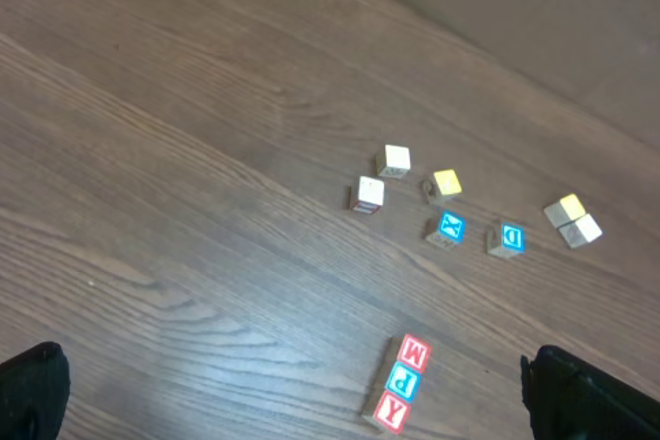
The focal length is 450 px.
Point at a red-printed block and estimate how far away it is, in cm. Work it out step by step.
Pixel: (392, 409)
Endpoints: (384, 427), (399, 397)
Apparent size = √((399 - 384)² + (427 - 397)²) = 34 px
Actual size ≈ 3.0 cm
Distance from the camera = focal length · actual size / apparent size = 450 · 3.0 / 34 = 39.7 cm
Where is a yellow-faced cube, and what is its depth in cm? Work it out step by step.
Pixel: (440, 185)
Endpoints: (425, 194), (456, 179)
Apparent size = √((456 - 425)² + (194 - 179)²) = 34 px
Actual size ≈ 4.2 cm
Distance from the camera = focal length · actual size / apparent size = 450 · 4.2 / 34 = 55.6 cm
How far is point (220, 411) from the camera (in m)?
0.41
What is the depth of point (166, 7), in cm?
55.8
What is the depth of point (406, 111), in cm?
59.6
